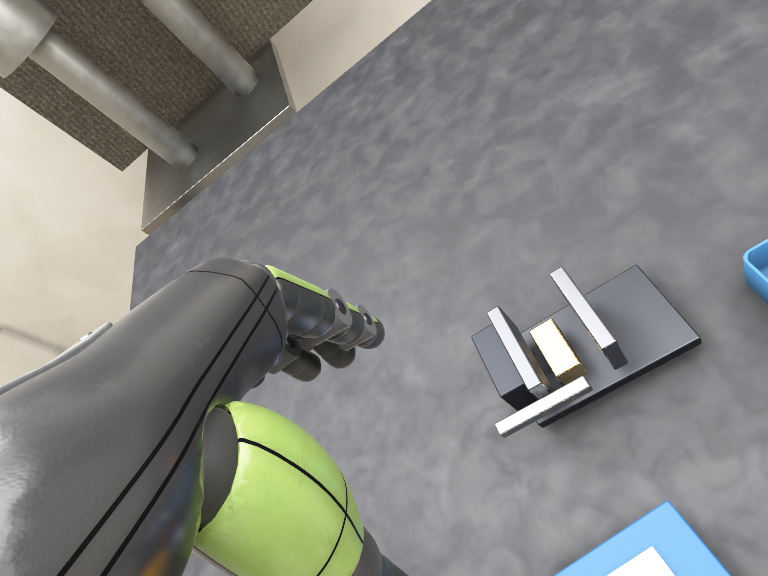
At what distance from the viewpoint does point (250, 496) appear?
91 millimetres

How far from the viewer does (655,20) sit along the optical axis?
2.182ft

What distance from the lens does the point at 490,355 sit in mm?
469

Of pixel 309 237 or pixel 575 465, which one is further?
pixel 309 237

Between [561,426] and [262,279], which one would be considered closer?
[262,279]

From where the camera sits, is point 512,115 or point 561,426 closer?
point 561,426

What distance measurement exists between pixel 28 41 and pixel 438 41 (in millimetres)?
802

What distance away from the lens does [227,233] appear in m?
1.019

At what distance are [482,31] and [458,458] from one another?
2.310 ft

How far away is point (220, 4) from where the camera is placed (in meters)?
1.303

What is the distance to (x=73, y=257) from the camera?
2.163 m

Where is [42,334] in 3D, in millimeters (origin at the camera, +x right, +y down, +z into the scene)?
(-1620, 221, 2417)

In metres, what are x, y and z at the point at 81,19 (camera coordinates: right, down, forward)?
(-0.741, -0.657, 1.248)

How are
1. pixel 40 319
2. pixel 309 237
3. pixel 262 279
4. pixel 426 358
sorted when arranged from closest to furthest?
pixel 262 279 → pixel 426 358 → pixel 309 237 → pixel 40 319

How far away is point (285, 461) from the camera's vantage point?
9.6 cm

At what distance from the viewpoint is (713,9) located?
0.622m

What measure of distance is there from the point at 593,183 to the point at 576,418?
27.9 centimetres

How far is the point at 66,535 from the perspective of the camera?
6.4cm

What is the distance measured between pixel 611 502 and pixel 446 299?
288 millimetres

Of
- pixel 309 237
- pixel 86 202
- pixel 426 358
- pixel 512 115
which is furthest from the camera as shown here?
pixel 86 202

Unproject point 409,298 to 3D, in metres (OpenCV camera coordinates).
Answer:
(0.034, 0.014, 0.673)

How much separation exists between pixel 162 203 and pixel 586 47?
1034mm

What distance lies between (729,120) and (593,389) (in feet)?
1.091
